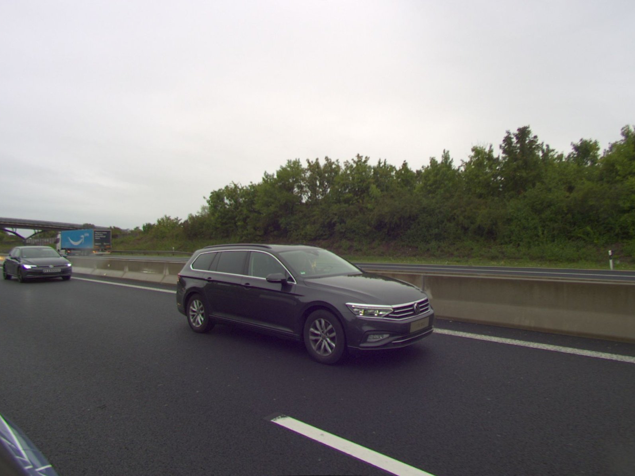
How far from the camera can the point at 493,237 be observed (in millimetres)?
30366

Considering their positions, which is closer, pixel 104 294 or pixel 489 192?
pixel 104 294

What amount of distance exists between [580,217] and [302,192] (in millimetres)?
26418

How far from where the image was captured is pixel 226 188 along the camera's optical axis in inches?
2304

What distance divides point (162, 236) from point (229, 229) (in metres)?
20.0

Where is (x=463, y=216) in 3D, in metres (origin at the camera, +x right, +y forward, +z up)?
(11.97, 32.12, 1.70)

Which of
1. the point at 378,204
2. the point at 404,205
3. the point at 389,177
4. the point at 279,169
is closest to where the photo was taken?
the point at 404,205

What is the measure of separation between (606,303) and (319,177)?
132 ft

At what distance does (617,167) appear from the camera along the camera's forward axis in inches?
1052

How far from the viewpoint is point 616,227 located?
2521cm

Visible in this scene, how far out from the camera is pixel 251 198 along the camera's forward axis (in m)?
50.5

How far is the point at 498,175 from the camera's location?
3411cm

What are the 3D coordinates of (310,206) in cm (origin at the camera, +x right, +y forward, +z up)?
(-81, 4535, 346)

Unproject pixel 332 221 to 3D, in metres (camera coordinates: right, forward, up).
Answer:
(1.54, 39.55, 1.63)

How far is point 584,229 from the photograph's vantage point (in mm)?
26285

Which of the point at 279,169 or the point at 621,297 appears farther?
the point at 279,169

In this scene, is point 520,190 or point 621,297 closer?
point 621,297

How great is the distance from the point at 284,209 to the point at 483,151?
72.9 feet

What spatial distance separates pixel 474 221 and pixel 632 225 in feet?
32.7

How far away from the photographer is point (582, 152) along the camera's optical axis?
35850 millimetres

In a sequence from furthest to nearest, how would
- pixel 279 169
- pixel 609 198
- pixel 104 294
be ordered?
pixel 279 169
pixel 609 198
pixel 104 294

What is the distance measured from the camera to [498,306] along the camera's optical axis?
6.79 m

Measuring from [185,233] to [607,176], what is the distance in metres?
52.9
